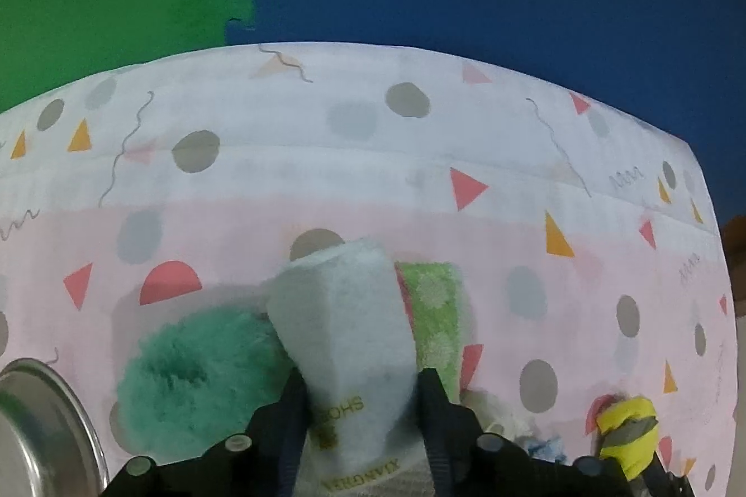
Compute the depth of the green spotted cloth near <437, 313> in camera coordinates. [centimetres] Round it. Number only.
15
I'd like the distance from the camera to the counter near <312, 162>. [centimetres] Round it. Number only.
19
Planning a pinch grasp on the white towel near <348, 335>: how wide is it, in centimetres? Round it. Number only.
4
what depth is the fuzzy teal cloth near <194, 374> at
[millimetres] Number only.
120
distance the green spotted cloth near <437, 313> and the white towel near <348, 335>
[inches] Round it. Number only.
2
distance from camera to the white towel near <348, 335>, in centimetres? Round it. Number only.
11
